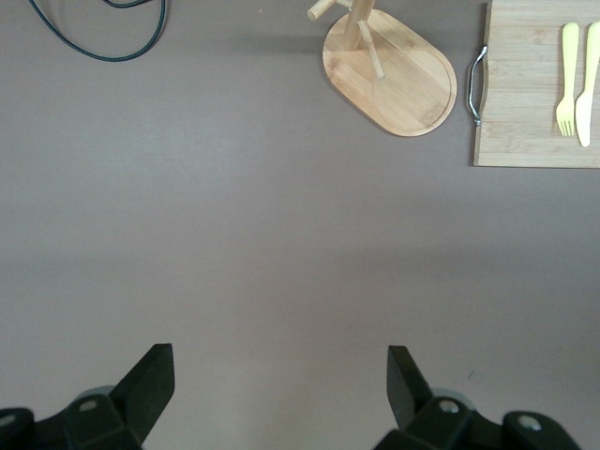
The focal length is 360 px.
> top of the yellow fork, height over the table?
Its top is 0.024 m up.
